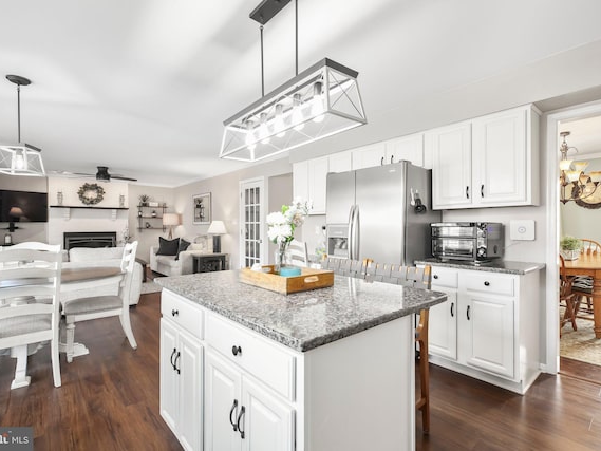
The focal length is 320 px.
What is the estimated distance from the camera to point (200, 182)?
324 inches

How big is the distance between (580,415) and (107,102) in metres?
4.51

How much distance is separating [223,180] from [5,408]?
5596 millimetres

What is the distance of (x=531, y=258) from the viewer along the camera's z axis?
2.66 m

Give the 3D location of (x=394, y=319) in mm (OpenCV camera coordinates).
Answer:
(353, 355, 1208)

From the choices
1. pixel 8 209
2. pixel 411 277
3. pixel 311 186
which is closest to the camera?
pixel 411 277

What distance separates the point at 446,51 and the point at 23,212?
8.92 meters

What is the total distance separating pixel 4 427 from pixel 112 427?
60 centimetres

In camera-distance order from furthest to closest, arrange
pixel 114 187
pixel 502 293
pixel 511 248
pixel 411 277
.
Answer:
pixel 114 187, pixel 511 248, pixel 502 293, pixel 411 277

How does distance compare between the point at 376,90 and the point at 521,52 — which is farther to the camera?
the point at 376,90

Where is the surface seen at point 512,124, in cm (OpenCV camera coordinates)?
(167, -80, 254)

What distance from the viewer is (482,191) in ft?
8.90

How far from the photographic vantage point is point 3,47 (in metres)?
2.13

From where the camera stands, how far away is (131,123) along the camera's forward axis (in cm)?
376

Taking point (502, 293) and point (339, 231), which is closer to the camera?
point (502, 293)

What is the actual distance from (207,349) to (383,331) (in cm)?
75

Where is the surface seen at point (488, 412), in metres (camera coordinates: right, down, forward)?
(1.20, 1.19, 2.05)

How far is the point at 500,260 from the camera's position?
276 centimetres

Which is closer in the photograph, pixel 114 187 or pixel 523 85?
pixel 523 85

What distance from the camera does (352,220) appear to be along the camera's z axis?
3.23 m

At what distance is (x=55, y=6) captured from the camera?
176 cm

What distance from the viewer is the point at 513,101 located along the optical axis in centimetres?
253

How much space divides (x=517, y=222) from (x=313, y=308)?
2.35m
